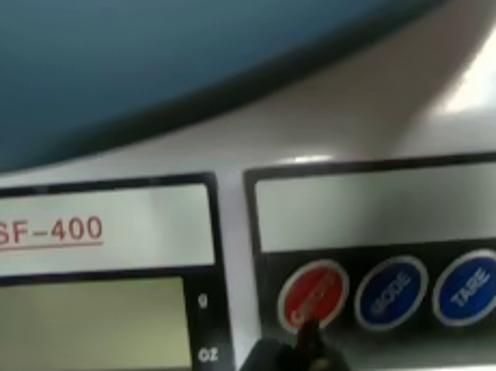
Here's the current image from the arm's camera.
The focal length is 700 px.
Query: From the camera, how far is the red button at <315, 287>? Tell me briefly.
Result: Looks like 0.129 metres.
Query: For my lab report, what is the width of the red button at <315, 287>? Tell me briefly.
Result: About 0.015 metres across.
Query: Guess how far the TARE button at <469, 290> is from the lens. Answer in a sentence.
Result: That's 0.126 metres.
